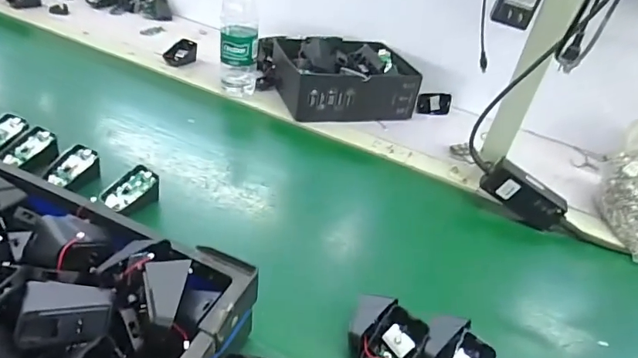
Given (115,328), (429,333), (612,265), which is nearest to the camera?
(115,328)

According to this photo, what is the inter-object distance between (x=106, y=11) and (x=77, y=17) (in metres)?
0.072

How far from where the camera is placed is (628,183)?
646 millimetres

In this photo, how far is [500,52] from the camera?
0.907 metres

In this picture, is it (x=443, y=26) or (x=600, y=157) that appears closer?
(x=600, y=157)

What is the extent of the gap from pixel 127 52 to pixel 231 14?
28.8 centimetres

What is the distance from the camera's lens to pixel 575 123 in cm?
80.0

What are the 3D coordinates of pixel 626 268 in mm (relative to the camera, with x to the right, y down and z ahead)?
(438, 127, 633)

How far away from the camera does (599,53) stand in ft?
2.382

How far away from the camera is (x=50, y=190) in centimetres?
44.7

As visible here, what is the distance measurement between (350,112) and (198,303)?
0.516 metres

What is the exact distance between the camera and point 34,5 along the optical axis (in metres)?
1.084

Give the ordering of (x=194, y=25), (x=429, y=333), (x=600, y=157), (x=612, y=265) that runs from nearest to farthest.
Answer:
(x=429, y=333) → (x=612, y=265) → (x=600, y=157) → (x=194, y=25)

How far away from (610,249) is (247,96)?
65.9 cm

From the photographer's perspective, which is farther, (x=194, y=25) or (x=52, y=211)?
(x=194, y=25)

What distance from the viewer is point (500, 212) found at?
2.213ft

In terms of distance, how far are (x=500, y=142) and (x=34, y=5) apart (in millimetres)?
1116

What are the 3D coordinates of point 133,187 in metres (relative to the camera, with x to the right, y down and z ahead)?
(-0.237, 0.010, 0.568)

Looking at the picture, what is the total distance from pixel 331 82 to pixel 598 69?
0.442 meters

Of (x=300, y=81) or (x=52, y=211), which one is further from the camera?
(x=300, y=81)

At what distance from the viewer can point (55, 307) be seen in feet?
1.082

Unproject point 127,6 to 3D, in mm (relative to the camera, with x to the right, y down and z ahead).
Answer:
(-489, -442, 1139)

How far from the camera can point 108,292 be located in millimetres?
361
